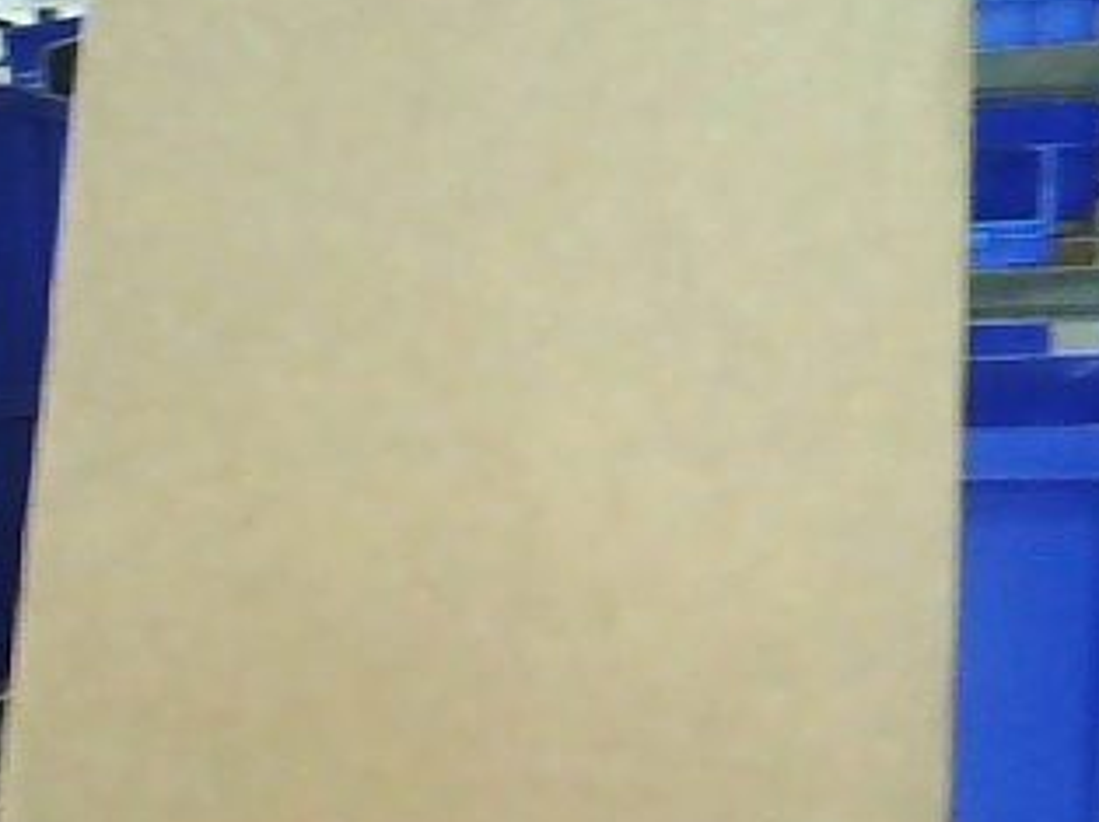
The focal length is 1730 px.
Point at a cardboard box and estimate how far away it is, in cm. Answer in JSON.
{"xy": [481, 732], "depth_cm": 8.2}
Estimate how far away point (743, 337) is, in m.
0.086
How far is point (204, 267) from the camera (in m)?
0.088
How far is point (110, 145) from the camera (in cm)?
9.0
